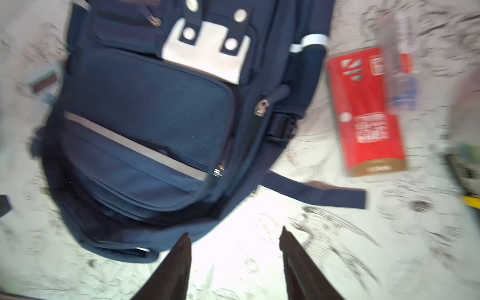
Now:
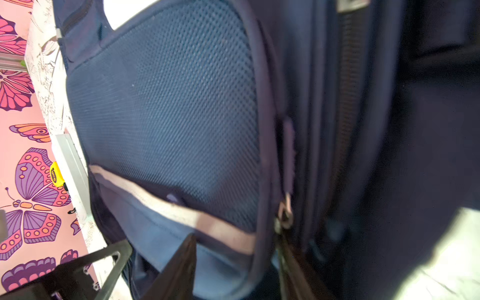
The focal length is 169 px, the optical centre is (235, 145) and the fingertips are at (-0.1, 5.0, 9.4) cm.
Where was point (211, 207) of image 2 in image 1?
[185, 160]
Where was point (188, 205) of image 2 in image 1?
[172, 157]
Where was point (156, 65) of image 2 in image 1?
[186, 92]
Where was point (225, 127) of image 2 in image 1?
[209, 131]
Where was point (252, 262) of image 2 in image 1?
[200, 185]
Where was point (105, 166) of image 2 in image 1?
[92, 120]
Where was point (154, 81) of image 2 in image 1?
[179, 95]
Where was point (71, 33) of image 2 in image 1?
[111, 25]
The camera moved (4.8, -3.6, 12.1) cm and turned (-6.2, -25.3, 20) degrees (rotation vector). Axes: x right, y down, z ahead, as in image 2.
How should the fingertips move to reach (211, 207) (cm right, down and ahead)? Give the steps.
In image 1: (185, 160)
Lens distortion: small
With the camera's turn undone = (185, 160) rotated by (6.2, 25.3, -20) degrees = (265, 144)
Disparity in y = 144 - 207 = -63 px
Pixels from centre = 144 - 145 = -1 px
Depth = (focal length * move down - pixels from centre * move ahead) / disparity = (169 * (-3.6) - (-1) * 12.1) / (-63) = (-608.4 - (-12.1)) / (-63) = -596.3 / (-63) = 9.5 cm
Right of the camera ~ -1.3 cm
Down from the camera ~ 3.2 cm
Offset = (right, down, depth) - fingertips = (-1.3, 3.2, 9.5) - (-0.1, 5.0, 9.4) = (-1.2, -1.8, 0.1) cm
Between the fingers? maybe
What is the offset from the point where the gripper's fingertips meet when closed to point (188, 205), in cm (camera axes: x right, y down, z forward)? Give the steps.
In image 1: (172, 157)
Lens distortion: small
With the camera's turn undone = (172, 157) rotated by (6.2, 25.3, -20) degrees = (252, 146)
Disparity in x = 252 - 188 = 64 px
Pixels from centre = 252 - 235 = 17 px
Depth = (focal length * move right - pixels from centre * move ahead) / disparity = (169 * 4.8 - 17 * 12.1) / 64 = (811.2 - 205.7) / 64 = 605.5 / 64 = 9.5 cm
Right of the camera ~ -2.6 cm
Down from the camera ~ 3.1 cm
Offset = (right, down, depth) - fingertips = (-2.6, 3.1, 9.5) - (-0.1, 5.0, 9.4) = (-2.5, -1.9, 0.1) cm
Between the fingers? maybe
